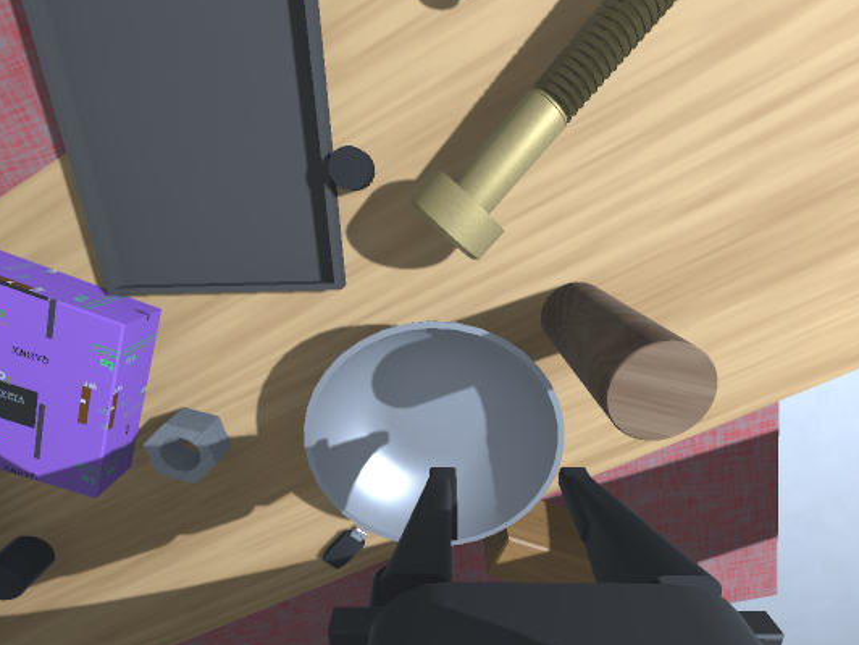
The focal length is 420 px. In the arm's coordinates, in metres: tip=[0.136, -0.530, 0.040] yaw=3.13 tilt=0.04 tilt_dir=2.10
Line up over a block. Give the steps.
Block: pixel (540, 548)
Going straight down, the gripper lands at: (485, 386)
Error right in the picture: about 0.024 m
Error up in the picture: about -0.073 m
Picture right, in the arm's axes = (cos(yaw), sin(yaw)) = (cos(3.13), sin(3.13)) = (-1.000, 0.012)
Picture up, in the arm's axes = (-sin(yaw), cos(yaw)) = (-0.012, -1.000)
Move = error right * picture right + error up * picture up = 0.024 * (-1.000, 0.012) + (-0.073) * (-0.012, -1.000) = (-0.023, 0.073) m
Target = tip + move = (0.136, -0.530) + (-0.023, 0.073) = (0.113, -0.457) m
Length of the move = sqrt((-0.023)^2 + 0.073^2) = 0.077 m
Already lined up (within 0.02 m)? 0.077 >= 0.02, so no
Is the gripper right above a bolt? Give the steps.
Bolt: pixel (561, 92)
Going straight down, the gripper lands at: (485, 386)
Error right in the picture: about 0.022 m
Error up in the picture: about 0.126 m
Picture right, in the arm's axes = (cos(yaw), sin(yaw)) = (cos(3.13), sin(3.13)) = (-1.000, 0.012)
Picture up, in the arm's axes = (-sin(yaw), cos(yaw)) = (-0.012, -1.000)
Move = error right * picture right + error up * picture up = 0.022 * (-1.000, 0.012) + 0.126 * (-0.012, -1.000) = (-0.024, -0.126) m
Target = tip + move = (0.136, -0.530) + (-0.024, -0.126) = (0.112, -0.656) m
Length of the move = sqrt((-0.024)^2 + (-0.126)^2) = 0.128 m
Lined up (within 0.02 m)? 0.128 >= 0.02, so no
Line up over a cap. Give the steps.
Cap: pixel (351, 168)
Going straight down, the gripper lands at: (485, 386)
Error right in the picture: about -0.058 m
Error up in the picture: about 0.103 m
Picture right, in the arm's axes = (cos(yaw), sin(yaw)) = (cos(3.13), sin(3.13)) = (-1.000, 0.012)
Picture up, in the arm's axes = (-sin(yaw), cos(yaw)) = (-0.012, -1.000)
Move = error right * picture right + error up * picture up = -0.058 * (-1.000, 0.012) + 0.103 * (-0.012, -1.000) = (0.057, -0.104) m
Target = tip + move = (0.136, -0.530) + (0.057, -0.104) = (0.193, -0.634) m
Length of the move = sqrt(0.057^2 + (-0.104)^2) = 0.119 m
Already lined up (within 0.02 m)? 0.119 >= 0.02, so no
